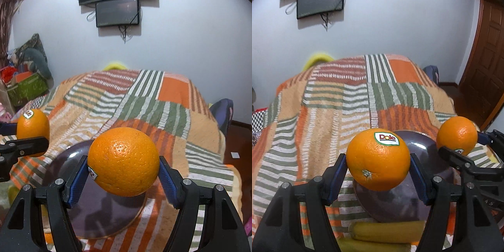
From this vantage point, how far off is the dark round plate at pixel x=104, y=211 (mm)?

Approx. 146 millimetres.

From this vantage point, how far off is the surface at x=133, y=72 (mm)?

Approx. 491 millimetres.

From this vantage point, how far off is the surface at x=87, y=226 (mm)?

Approx. 121 millimetres.

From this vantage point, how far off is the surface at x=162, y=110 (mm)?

Approx. 315 millimetres.

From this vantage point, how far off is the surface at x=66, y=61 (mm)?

Approx. 1118 millimetres.

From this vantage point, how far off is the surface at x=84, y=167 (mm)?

Approx. 94 millimetres.

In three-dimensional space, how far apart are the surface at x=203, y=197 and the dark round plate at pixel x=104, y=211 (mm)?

Approx. 149 millimetres.

